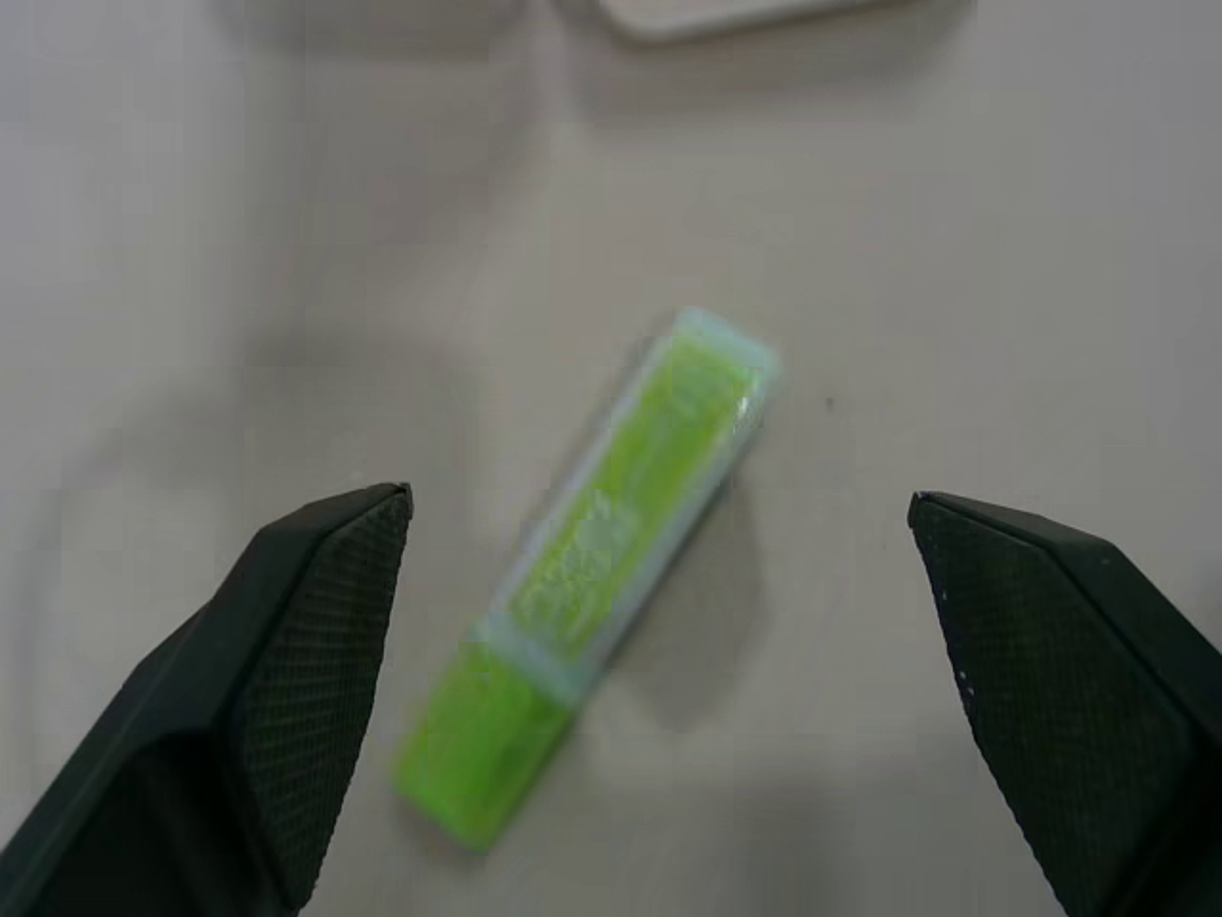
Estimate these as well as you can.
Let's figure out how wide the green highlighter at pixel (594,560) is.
2.7 cm.
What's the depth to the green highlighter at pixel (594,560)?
13.9 cm.
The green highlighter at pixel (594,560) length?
10.7 cm.
